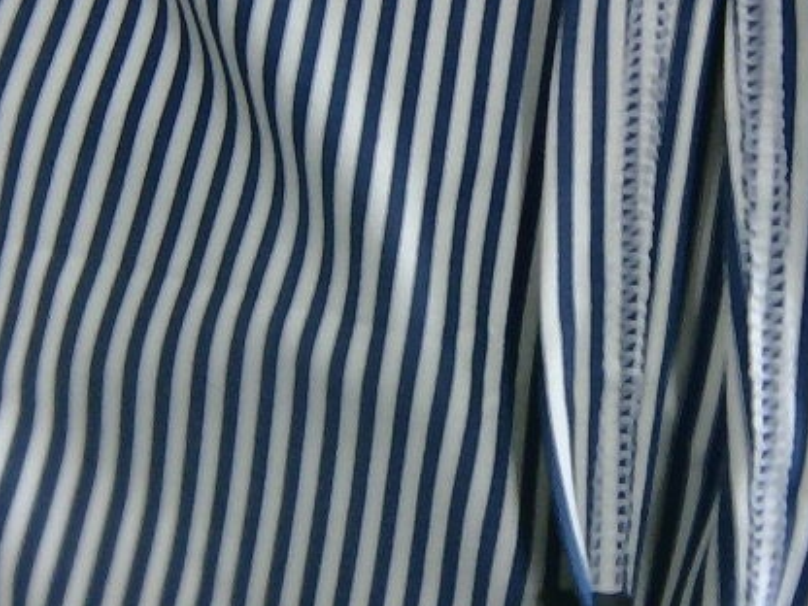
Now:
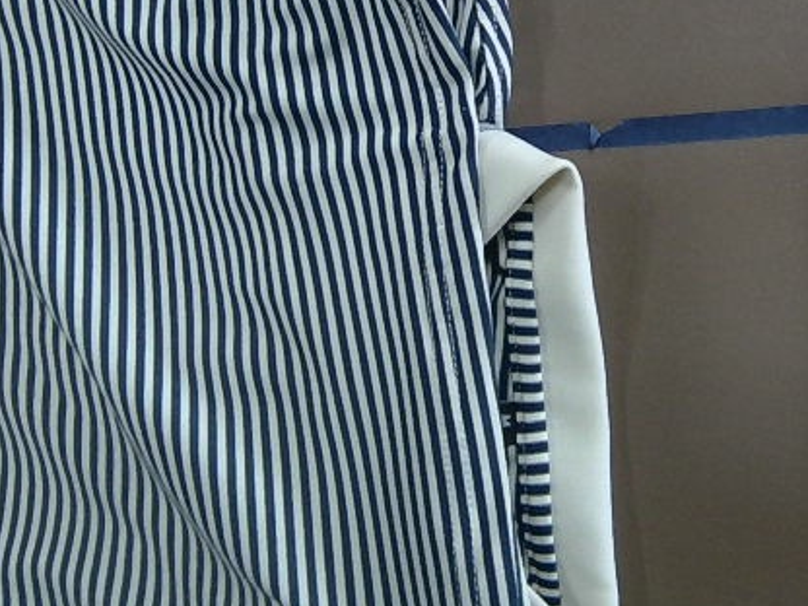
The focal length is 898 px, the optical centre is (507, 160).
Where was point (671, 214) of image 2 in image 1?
out of view
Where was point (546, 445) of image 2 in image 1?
out of view
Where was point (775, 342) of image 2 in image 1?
out of view
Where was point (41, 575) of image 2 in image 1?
out of view
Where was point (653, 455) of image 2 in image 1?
out of view
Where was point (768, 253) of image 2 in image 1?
out of view
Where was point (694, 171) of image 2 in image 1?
out of view
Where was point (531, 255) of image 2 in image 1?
out of view
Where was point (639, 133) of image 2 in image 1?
out of view
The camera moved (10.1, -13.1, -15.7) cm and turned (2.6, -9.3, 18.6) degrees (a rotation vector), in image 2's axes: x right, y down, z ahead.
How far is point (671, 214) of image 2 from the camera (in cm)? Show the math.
Same point in image 1: out of view, so can't triangulate
Depth by eye ~ 30.8 cm
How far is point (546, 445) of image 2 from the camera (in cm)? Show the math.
Same point in image 1: out of view, so can't triangulate
Depth by eye ~ 30.5 cm
